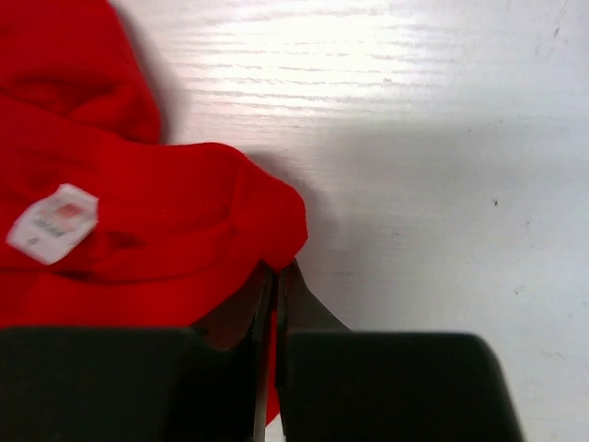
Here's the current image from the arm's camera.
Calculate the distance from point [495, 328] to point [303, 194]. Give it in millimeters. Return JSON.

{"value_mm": 108}

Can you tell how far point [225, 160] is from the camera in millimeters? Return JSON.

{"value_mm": 134}

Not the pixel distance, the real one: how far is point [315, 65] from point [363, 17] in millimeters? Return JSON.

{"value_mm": 25}

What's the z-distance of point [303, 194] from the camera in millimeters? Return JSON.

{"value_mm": 159}

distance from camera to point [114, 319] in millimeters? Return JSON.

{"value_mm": 159}

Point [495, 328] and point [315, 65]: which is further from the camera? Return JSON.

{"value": "point [495, 328]"}

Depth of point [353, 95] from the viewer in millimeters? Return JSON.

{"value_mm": 144}

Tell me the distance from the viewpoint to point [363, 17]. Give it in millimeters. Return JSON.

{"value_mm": 136}

